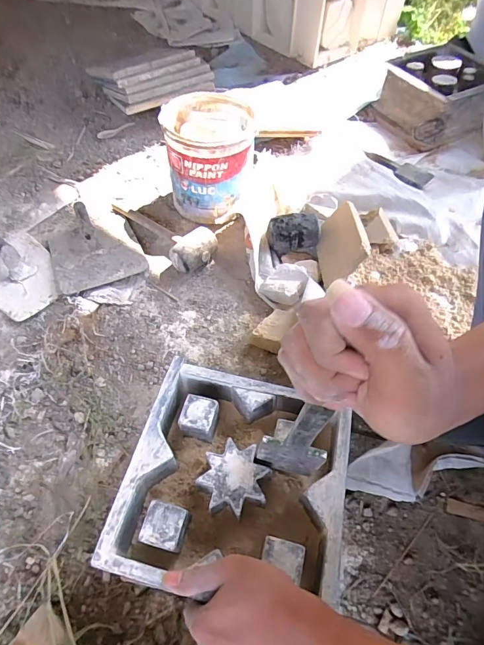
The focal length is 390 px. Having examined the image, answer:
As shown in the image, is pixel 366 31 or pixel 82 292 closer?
pixel 82 292

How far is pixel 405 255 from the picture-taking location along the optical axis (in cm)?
77.7

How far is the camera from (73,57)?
124.8 centimetres

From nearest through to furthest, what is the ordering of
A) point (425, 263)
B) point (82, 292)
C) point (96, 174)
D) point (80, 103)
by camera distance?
point (82, 292), point (425, 263), point (96, 174), point (80, 103)

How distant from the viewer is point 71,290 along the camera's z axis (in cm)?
69.9

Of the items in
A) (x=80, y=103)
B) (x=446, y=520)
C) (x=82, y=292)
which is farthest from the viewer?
(x=80, y=103)

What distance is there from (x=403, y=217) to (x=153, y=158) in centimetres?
59.6

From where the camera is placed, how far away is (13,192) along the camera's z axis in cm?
90.5

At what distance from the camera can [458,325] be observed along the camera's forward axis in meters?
0.69

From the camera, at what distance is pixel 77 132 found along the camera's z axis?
1.02m

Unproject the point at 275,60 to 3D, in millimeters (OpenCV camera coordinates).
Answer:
(107, -835, 1229)

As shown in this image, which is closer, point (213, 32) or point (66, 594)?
point (66, 594)

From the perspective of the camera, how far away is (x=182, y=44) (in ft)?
4.25

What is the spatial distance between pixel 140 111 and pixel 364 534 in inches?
40.68

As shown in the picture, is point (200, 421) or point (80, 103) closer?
point (200, 421)

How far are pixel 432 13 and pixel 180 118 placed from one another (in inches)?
47.27

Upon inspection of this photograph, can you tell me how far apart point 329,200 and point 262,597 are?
72.9 cm

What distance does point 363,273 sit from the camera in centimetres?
75.6

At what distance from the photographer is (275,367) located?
0.64m

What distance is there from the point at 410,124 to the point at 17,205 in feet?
3.33

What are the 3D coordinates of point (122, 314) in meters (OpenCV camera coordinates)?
(-0.215, -0.014, 0.697)

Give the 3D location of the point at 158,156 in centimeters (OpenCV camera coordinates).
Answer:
(-20.5, -40.6, 94.6)

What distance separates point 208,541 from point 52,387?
0.35 metres
